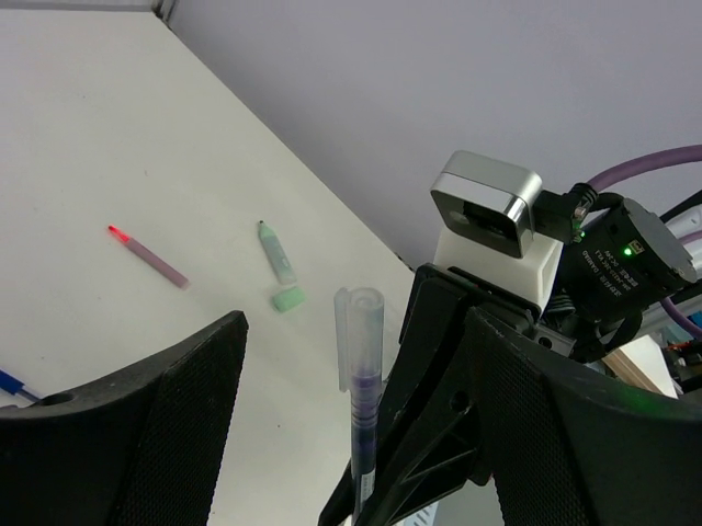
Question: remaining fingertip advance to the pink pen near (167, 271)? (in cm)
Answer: 21.6 cm.

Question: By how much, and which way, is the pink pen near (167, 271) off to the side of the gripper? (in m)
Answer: Left 0.208 m.

